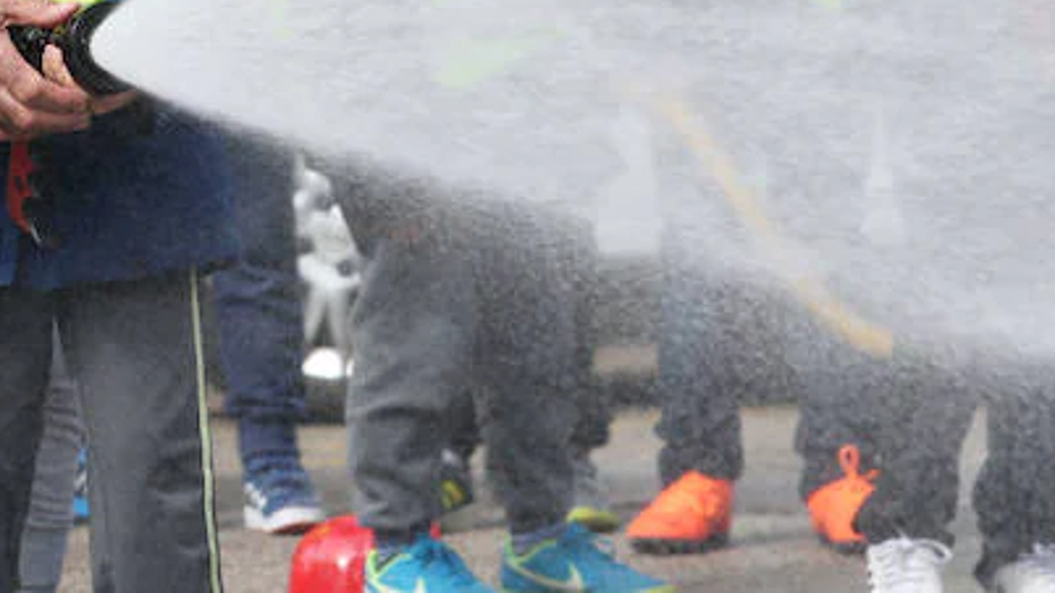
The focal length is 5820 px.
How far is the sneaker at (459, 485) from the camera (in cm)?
1088.1
